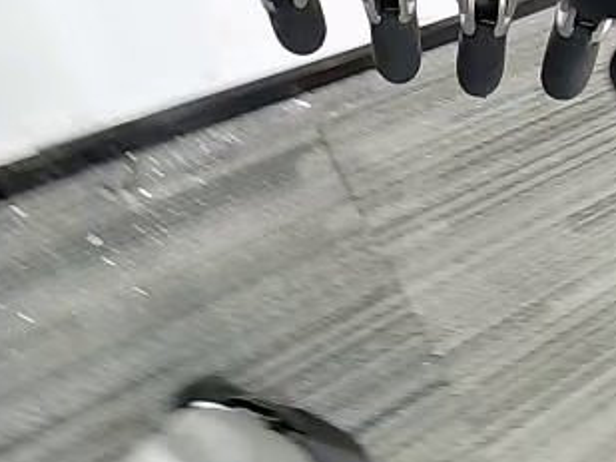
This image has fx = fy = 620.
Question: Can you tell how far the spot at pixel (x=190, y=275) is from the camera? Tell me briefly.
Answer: Maybe 0.597 metres.

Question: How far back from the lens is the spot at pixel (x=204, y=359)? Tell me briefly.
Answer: 0.583 metres.

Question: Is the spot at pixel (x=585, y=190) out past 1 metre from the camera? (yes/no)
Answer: no

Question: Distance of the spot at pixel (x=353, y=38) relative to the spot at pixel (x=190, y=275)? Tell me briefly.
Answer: Somewhere around 0.269 metres.

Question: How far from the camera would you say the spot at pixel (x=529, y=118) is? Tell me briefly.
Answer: That's 0.653 metres.

